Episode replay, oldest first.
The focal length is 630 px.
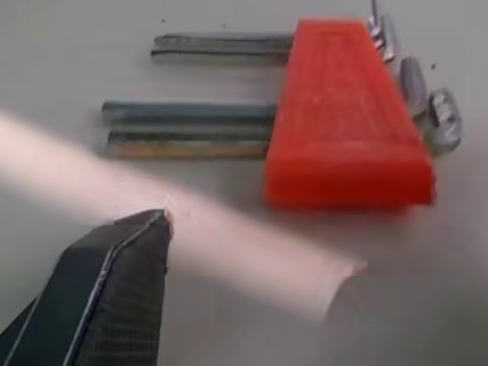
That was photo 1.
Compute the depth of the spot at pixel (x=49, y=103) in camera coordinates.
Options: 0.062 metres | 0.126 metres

0.126 metres

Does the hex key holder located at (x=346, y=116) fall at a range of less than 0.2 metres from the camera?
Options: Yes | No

Yes

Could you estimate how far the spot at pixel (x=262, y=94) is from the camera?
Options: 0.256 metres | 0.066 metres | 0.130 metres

0.130 metres

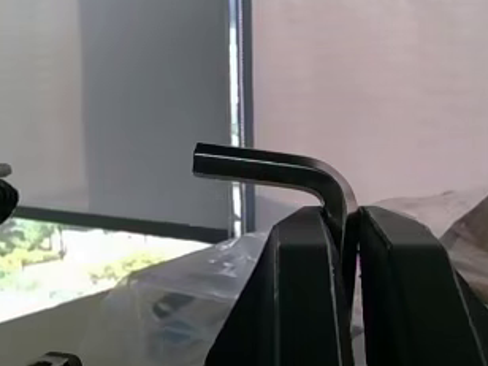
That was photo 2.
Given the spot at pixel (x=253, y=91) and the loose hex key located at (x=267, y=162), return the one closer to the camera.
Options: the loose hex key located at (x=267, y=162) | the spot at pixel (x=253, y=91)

the loose hex key located at (x=267, y=162)

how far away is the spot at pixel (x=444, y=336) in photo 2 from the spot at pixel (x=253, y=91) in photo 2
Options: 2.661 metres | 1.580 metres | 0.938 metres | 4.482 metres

0.938 metres

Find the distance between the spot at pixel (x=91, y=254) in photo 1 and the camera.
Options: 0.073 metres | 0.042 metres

0.073 metres

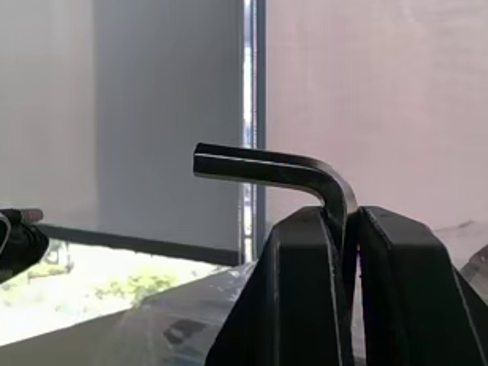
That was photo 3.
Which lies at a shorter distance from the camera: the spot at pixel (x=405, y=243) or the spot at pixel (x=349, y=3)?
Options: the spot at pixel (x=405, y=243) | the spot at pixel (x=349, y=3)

the spot at pixel (x=405, y=243)

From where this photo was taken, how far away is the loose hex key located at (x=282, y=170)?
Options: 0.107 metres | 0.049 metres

0.107 metres

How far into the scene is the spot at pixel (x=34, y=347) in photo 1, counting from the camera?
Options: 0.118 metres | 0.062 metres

0.062 metres

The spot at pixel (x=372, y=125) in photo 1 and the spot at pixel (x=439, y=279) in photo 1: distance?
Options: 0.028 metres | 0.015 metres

0.028 metres

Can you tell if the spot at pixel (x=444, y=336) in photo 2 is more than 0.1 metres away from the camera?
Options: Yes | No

No

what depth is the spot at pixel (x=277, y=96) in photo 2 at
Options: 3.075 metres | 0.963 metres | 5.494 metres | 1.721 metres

0.963 metres

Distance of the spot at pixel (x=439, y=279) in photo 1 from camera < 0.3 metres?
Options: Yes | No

Yes

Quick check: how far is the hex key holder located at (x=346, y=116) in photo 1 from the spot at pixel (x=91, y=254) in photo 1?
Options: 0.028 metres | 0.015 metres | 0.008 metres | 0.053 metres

0.053 metres

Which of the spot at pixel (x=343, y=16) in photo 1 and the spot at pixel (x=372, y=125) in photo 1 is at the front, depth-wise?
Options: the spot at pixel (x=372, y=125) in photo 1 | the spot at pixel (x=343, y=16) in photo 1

the spot at pixel (x=372, y=125) in photo 1

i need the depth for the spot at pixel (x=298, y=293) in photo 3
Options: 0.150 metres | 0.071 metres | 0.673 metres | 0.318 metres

0.071 metres

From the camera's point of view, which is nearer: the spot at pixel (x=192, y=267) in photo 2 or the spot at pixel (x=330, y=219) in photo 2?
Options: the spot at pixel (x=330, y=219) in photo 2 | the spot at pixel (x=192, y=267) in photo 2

the spot at pixel (x=330, y=219) in photo 2

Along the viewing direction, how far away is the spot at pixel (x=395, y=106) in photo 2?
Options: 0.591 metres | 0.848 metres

0.848 metres

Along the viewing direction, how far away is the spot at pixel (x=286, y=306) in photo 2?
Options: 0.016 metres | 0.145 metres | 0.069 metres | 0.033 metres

0.069 metres

